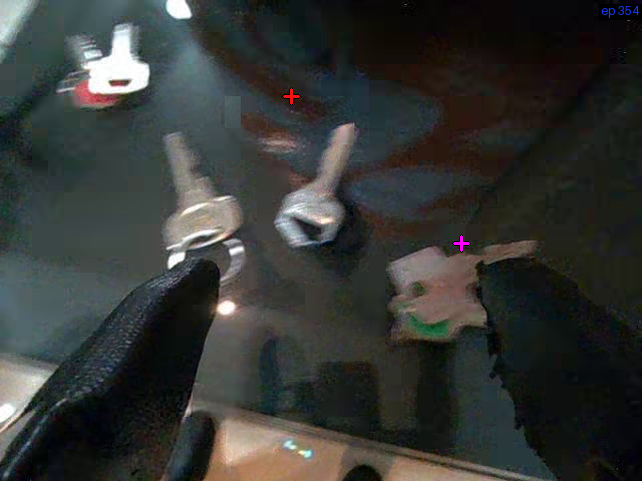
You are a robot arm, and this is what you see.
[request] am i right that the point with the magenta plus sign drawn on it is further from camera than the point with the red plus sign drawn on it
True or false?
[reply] false
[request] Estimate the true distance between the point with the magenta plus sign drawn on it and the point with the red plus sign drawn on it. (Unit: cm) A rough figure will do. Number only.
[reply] 10
